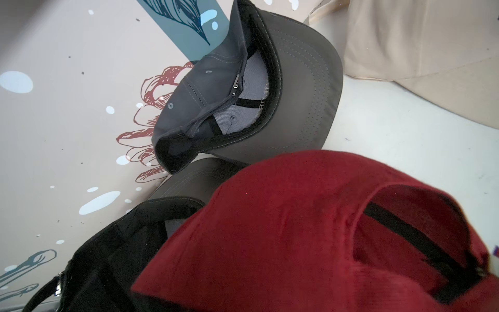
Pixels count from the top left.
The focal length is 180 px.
1. Starting from the current fingertip position, how should the arm move in the gripper frame to reach the black cap at (107, 256)?
Options: left by 187 millimeters, up by 132 millimeters, forward by 87 millimeters | right by 187 millimeters, down by 132 millimeters, forward by 87 millimeters | left by 187 millimeters, down by 132 millimeters, forward by 87 millimeters | right by 187 millimeters, up by 132 millimeters, forward by 87 millimeters
left by 187 millimeters, down by 132 millimeters, forward by 87 millimeters
